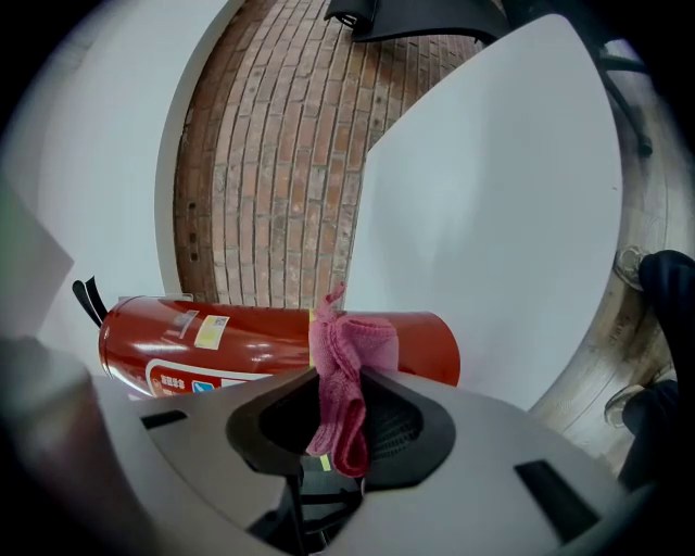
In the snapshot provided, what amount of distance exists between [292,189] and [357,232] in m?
0.273

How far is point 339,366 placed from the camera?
3.95 inches

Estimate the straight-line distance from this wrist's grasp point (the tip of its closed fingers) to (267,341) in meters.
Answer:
0.055

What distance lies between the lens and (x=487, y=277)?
0.125 m

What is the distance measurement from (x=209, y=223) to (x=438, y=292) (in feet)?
2.377

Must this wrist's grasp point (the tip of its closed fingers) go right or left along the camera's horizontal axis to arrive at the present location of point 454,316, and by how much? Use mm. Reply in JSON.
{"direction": "right", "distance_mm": 131}

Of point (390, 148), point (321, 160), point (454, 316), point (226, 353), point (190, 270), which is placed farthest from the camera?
point (190, 270)

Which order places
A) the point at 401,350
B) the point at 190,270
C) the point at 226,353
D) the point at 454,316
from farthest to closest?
the point at 190,270 > the point at 454,316 > the point at 401,350 > the point at 226,353

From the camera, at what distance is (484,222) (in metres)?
0.124

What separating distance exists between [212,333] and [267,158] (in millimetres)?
600

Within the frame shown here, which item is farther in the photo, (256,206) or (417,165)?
(256,206)

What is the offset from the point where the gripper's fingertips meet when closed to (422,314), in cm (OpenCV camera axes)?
(10.4, -2.1, 8.0)

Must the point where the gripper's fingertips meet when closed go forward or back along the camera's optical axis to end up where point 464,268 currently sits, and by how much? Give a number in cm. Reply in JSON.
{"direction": "forward", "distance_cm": 4.5}

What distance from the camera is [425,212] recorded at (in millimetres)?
215

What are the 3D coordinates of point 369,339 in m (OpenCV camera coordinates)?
(0.018, 0.034, 0.106)

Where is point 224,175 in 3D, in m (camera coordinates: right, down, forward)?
(-0.416, -0.395, 0.433)

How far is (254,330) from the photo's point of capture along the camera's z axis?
124mm

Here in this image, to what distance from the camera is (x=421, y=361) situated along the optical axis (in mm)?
135

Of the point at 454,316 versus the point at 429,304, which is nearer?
the point at 454,316

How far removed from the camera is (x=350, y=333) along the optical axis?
4.16 inches

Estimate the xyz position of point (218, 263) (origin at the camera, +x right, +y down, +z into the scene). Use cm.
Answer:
(-48.3, -9.7, 54.7)

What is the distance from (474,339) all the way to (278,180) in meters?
0.643

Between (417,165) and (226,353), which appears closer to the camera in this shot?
(226,353)

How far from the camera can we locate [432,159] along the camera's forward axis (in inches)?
7.38

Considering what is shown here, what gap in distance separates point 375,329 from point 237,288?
26.21 inches

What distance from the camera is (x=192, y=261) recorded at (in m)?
0.519

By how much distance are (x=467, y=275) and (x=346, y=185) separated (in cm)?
52.2
